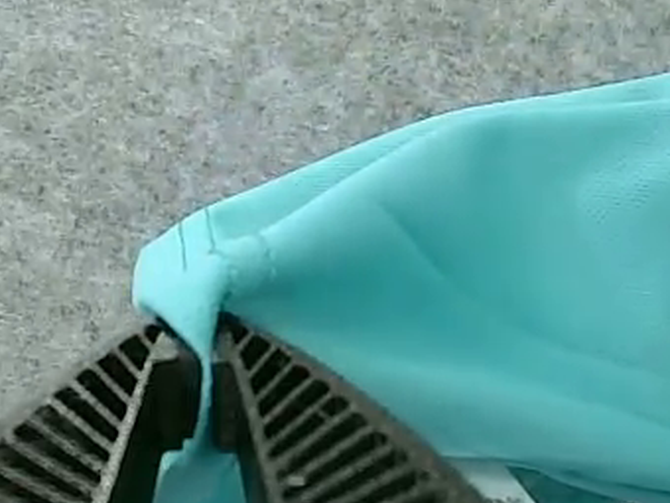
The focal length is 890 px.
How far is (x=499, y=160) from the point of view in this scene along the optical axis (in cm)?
18.4

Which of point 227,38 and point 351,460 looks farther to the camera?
point 227,38

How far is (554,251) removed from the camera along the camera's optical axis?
0.622 feet

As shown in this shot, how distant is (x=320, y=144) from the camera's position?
24.1 centimetres

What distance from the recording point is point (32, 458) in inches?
3.81

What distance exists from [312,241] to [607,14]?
0.139 meters

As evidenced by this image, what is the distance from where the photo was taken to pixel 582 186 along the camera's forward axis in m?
0.191

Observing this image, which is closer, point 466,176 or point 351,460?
point 351,460

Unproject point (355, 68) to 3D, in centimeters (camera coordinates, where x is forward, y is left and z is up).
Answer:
(24.9, -0.6, 5.1)

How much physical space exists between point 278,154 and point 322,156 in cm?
1.2

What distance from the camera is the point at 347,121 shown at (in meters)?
0.244

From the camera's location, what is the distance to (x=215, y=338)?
0.132 m

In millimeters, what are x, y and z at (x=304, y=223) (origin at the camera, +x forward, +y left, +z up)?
(165, 6, 5)

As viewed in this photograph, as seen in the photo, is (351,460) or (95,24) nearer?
(351,460)

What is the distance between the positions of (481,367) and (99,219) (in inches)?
4.22

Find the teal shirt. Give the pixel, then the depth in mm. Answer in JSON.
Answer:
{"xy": [580, 243], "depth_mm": 191}

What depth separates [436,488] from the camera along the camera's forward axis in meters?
0.094

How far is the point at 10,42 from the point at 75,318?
0.084 metres
